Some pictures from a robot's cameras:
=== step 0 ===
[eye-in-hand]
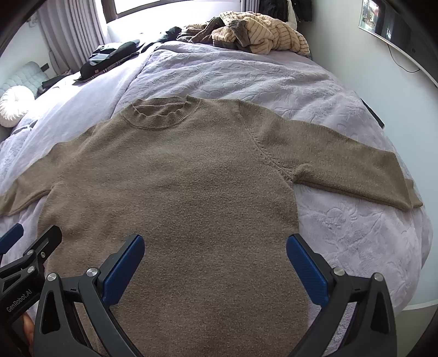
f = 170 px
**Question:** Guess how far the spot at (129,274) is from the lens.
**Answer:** 8.3 centimetres

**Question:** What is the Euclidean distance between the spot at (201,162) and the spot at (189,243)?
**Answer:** 11.4 centimetres

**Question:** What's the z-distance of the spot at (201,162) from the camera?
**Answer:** 23.7 centimetres

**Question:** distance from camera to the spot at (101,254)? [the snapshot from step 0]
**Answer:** 17.1 centimetres

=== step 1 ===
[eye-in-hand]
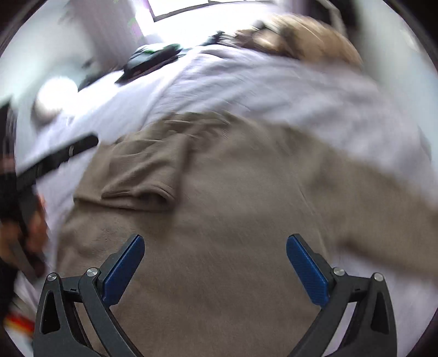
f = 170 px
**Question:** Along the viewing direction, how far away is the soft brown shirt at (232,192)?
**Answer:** 20.9 centimetres

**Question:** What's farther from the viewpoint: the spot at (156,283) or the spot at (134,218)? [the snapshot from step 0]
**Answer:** the spot at (134,218)

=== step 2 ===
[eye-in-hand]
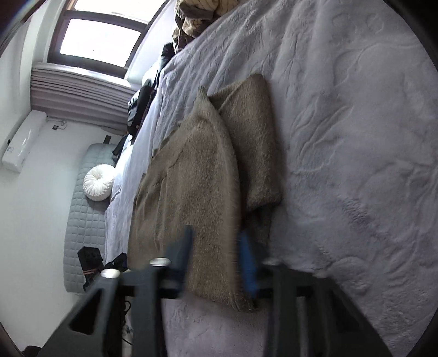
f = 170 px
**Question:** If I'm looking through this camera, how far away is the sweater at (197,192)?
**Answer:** 19.0 centimetres

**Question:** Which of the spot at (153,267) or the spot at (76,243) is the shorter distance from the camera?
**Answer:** the spot at (153,267)

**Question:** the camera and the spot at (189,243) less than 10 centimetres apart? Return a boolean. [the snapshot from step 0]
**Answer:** false

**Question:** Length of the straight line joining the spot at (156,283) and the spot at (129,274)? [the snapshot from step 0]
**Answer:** 9.1 centimetres

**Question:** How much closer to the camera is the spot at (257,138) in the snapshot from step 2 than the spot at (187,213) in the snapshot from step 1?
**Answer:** 6.1 centimetres

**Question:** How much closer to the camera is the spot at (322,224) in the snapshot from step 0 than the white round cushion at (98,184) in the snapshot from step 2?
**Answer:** 111.4 centimetres

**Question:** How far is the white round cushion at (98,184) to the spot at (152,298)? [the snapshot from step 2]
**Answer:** 161.6 centimetres

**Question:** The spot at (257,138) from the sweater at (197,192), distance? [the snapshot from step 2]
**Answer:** 8.9 centimetres

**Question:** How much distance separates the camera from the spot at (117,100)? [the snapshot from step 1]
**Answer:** 45.6 centimetres

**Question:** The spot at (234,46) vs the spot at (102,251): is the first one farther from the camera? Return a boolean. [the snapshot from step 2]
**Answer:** false

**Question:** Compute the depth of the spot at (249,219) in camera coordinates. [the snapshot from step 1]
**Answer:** 18.5 centimetres

